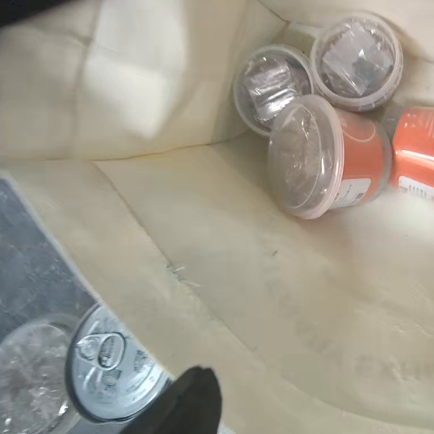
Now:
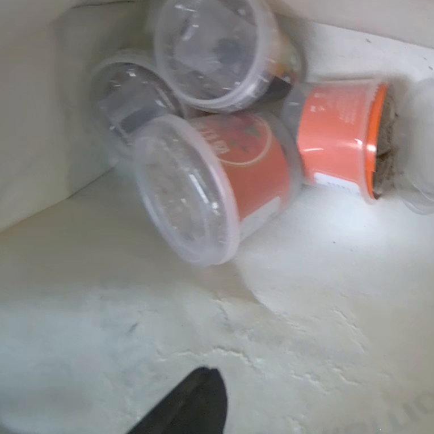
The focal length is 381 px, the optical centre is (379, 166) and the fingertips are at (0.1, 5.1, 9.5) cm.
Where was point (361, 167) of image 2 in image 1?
out of view
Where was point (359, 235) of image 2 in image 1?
[426, 233]
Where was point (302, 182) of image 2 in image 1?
[386, 183]
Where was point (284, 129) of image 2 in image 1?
[384, 133]
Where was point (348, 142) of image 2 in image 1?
out of view
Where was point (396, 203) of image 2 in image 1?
out of view
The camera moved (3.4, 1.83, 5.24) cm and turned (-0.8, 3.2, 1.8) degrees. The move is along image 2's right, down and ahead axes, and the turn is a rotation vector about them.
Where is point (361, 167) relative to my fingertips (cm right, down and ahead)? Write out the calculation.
In image 1: out of view, so can't triangulate
Estimated depth ~ 21.1 cm
Right of the camera = (x - centre x) * depth / focal length = (361 - 379) * 21.1 / 381 = -1.0 cm
Down from the camera = (y - centre y) * depth / focal length = (167 - 166) * 21.1 / 381 = 0.1 cm
From the fingertips = (right, down, depth) - fingertips = (-1.0, 0.1, 21.1) - (0.1, 5.1, 9.5) = (-1.1, -5.0, 11.6) cm
Between the fingers? no
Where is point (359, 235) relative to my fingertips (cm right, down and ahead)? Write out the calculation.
In image 1: (426, 233)
Lens distortion: small
With the camera's turn undone = (426, 233) rotated by (0.8, -3.2, -1.8) degrees = (406, 226)
Parallax in x = 406 - 359 = 47 px
Pixels from centre = 406 - 379 = 27 px
Depth = (focal length * move right - pixels from centre * move ahead) / parallax = (381 * 3.4 - 27 * 5.24) / 47 = (1295.4 - 141.48) / 47 = 1153.92 / 47 = 24.6 cm
Right of the camera ~ -1.3 cm
Down from the camera ~ 4.2 cm
From the fingertips = (right, down, depth) - fingertips = (-1.3, 4.2, 24.6) - (0.1, 5.1, 9.5) = (-1.4, -0.9, 15.1) cm
Between the fingers? no
